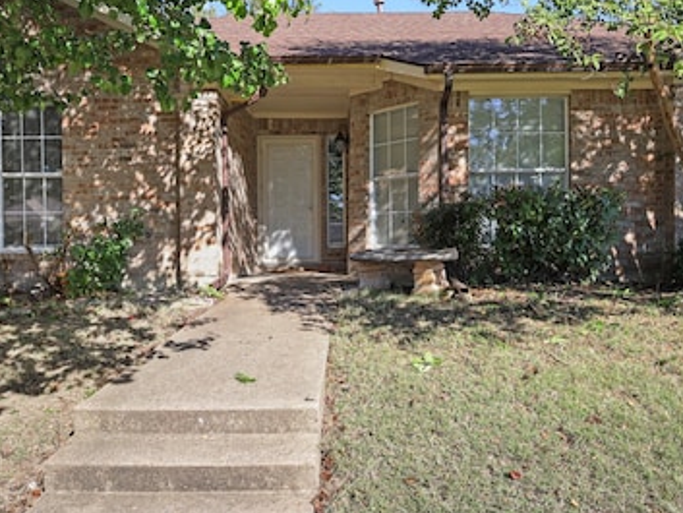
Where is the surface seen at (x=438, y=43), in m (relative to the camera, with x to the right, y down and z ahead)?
(1.64, -3.59, 10.87)

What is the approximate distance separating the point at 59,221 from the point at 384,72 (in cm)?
529

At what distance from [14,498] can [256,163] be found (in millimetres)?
9237

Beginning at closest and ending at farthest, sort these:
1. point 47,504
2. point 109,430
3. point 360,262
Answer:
1. point 47,504
2. point 109,430
3. point 360,262

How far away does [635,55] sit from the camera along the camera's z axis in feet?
30.0

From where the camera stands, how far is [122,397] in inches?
185

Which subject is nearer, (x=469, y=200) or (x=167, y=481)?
(x=167, y=481)

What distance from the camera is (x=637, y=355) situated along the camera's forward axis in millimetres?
5667

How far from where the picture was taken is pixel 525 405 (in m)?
4.70

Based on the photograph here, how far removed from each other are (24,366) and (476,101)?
7208 millimetres

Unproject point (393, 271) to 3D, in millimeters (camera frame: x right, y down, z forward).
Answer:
(713, 210, 8684)

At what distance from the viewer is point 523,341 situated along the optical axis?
6.10 meters

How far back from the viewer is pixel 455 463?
396 cm

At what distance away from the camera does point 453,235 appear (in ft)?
29.4

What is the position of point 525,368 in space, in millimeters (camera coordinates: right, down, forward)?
(1558, 949, 5401)

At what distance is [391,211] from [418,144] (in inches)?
46.3

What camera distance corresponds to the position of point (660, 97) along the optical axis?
8.40m

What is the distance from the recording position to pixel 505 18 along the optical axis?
12559mm

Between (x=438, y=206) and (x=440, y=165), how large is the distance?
63 centimetres

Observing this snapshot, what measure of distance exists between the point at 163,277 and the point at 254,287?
1317 millimetres

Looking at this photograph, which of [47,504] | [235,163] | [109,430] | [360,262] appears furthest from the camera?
[235,163]

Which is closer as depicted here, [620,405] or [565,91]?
[620,405]
